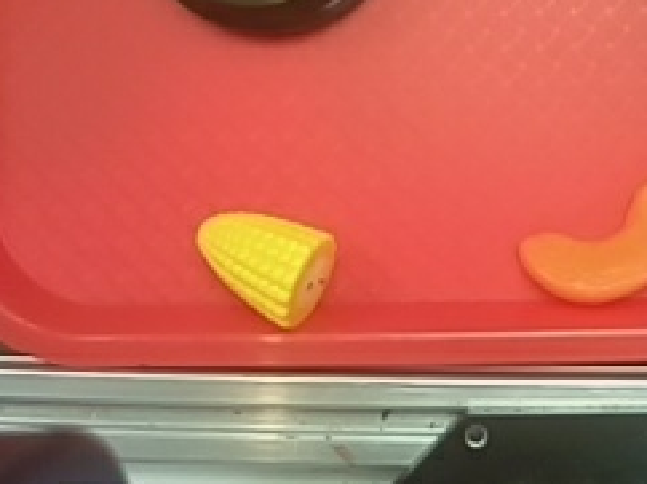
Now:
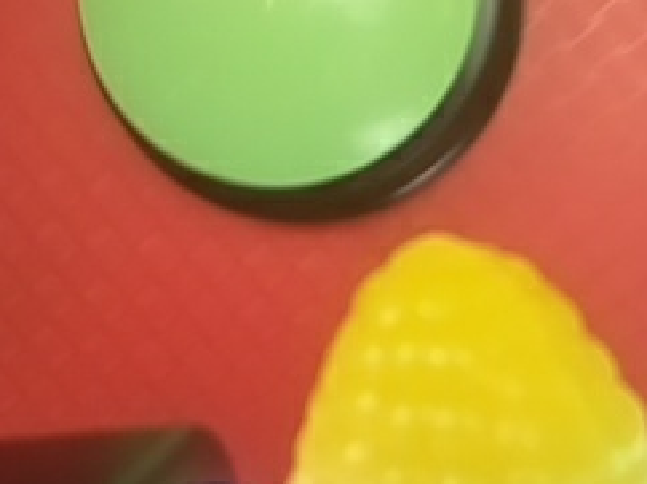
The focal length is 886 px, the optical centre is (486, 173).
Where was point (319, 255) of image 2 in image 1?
[294, 59]
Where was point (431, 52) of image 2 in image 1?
out of view
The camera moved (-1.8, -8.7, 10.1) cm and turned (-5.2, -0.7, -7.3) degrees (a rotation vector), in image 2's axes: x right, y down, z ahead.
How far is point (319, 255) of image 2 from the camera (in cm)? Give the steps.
In image 1: (294, 59)
Lens distortion: small
Without the rotation = (294, 59) rotated by (5.2, 0.7, 7.3) degrees = (324, -47)
Parallax in y = -47 - 255 = -302 px
Pixels from centre = -47 - 173 = -220 px
Depth = (focal length * move down - pixels from centre * move ahead) / parallax = (886 * (-8.7) - (-220) * 10.1) / (-302) = (-7708.2 - (-2222)) / (-302) = -5486.2 / (-302) = 18.2 cm
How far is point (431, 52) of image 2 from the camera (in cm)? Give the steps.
In image 1: out of view, so can't triangulate
Depth ~ 14.6 cm
